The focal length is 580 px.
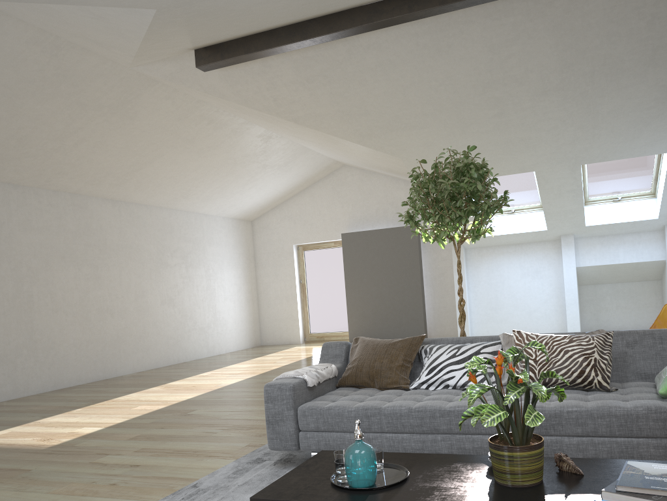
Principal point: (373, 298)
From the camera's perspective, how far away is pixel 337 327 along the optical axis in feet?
40.9

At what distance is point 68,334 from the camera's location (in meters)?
8.18

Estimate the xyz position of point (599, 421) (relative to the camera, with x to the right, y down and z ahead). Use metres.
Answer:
(1.07, 0.58, 2.74)

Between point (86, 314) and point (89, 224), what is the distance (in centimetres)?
136

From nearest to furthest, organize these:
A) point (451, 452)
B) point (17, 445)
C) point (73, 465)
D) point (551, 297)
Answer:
point (451, 452), point (73, 465), point (17, 445), point (551, 297)

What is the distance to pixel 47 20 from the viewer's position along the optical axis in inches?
190

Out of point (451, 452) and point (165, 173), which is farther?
point (165, 173)

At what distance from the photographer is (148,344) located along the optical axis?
9.63 m

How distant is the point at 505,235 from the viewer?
9749 mm

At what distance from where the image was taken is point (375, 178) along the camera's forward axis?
38.7 feet

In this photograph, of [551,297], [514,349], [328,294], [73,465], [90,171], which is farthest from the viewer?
[328,294]

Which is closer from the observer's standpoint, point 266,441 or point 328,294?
point 266,441

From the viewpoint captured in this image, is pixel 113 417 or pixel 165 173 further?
pixel 165 173

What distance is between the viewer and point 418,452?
3073mm

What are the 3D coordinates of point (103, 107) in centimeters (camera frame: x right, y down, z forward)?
(-321, -226, 686)

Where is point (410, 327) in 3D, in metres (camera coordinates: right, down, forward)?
(0.73, 0.56, 11.34)

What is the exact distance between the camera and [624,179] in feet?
28.3

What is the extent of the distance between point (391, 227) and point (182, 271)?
13.6 feet

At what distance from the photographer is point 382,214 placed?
1178cm

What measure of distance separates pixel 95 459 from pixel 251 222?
9.24m

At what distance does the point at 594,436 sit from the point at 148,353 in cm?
838

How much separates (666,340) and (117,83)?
621cm

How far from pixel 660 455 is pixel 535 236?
7.42 meters
